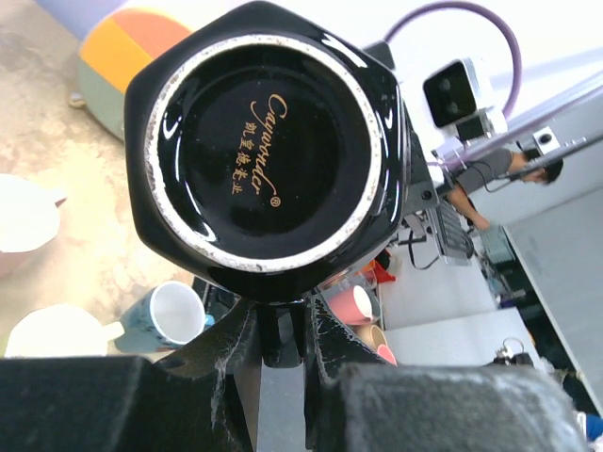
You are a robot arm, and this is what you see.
If someone meant to list the light blue cup at (174, 317) and the black mug from left to right but mistakenly went right to left, which would they name first, the light blue cup at (174, 317) or the black mug?

the black mug

If pixel size alone were used to judge real size, would that method underestimate or overestimate the pink cup at (350, 305) relative to the light blue cup at (174, 317)?

underestimate

If a flashlight at the pink cup at (350, 305) were aimed straight at the light blue cup at (174, 317), which way across the photo would its beam point, left or right?

left

